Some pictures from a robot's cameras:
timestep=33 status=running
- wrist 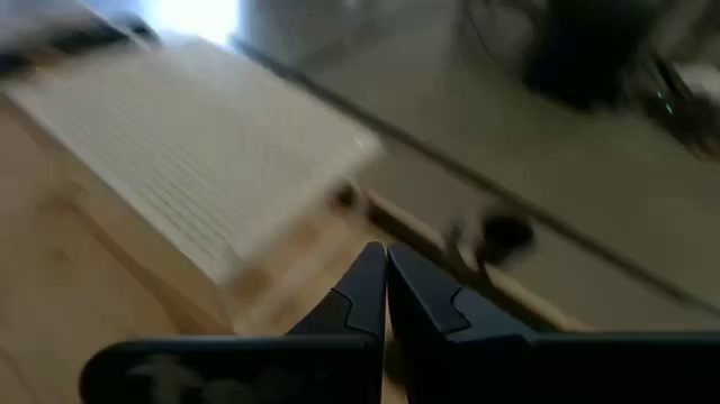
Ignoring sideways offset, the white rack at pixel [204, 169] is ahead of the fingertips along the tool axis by 0.217 m.
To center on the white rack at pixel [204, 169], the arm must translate left.
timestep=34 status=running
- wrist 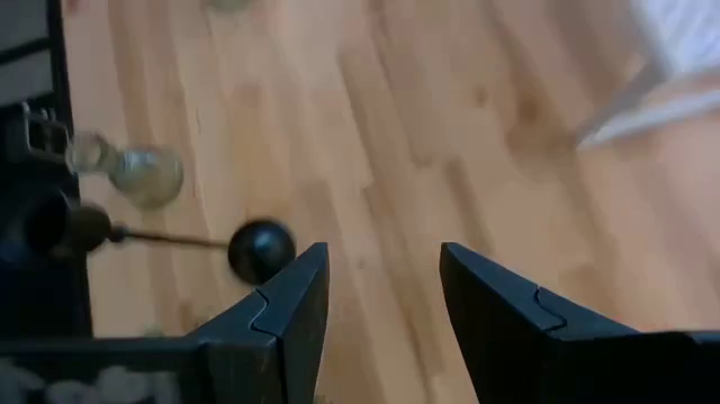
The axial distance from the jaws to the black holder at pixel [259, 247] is 0.213 m.
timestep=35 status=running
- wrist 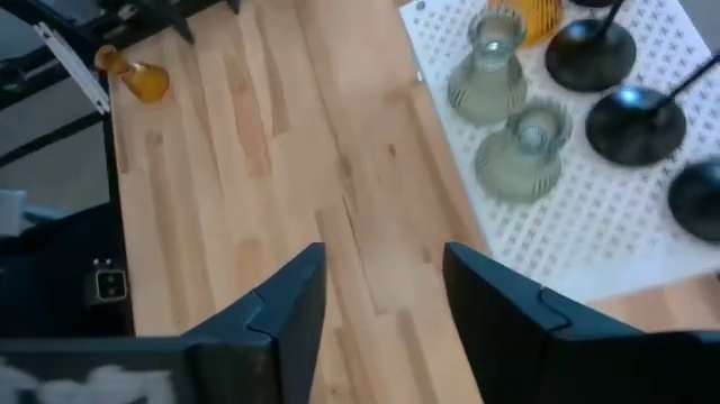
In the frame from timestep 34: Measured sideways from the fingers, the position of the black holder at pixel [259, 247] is 0.105 m to the left.
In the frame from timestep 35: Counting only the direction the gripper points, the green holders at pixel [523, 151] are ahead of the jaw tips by 0.191 m.
